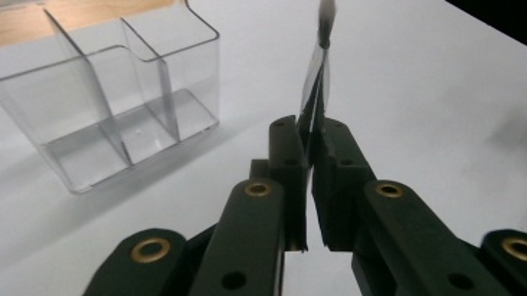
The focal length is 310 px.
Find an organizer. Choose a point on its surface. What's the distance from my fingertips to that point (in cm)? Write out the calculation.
Where the fingertips would meet: at (301, 159), depth: about 10.8 cm
Organizer: at (104, 88), depth: about 17.8 cm
Ahead = object depth - fingertip depth = 17.8 - 10.8 = 7.0 cm
Right of the fingertips: about -11.0 cm
Down from the fingertips: about -4.4 cm
Distance = sqrt(ahead^2 + right^2 + down^2) = sqrt(7.0^2 + (-11.0)^2 + (-4.4)^2) = 13.8 cm
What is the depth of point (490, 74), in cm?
40.5
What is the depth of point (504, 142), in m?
0.33
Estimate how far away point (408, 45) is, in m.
0.41
